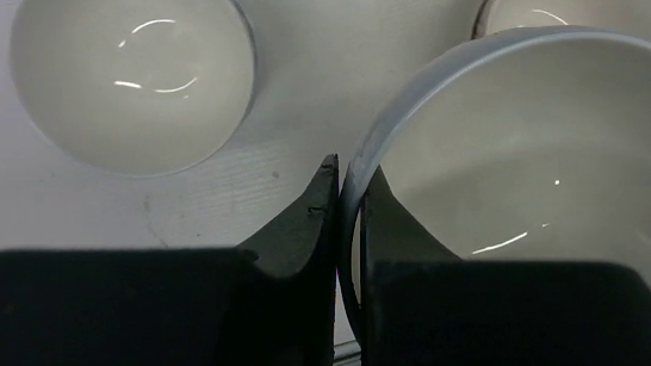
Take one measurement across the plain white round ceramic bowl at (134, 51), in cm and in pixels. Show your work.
Real size ≈ 11.7 cm
Opposite edges: (13, 28), (251, 93)
Apparent size = √((251 − 13)² + (93 − 28)²) = 247 px
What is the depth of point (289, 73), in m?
0.326
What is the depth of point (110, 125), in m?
0.266
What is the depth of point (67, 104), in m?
0.249
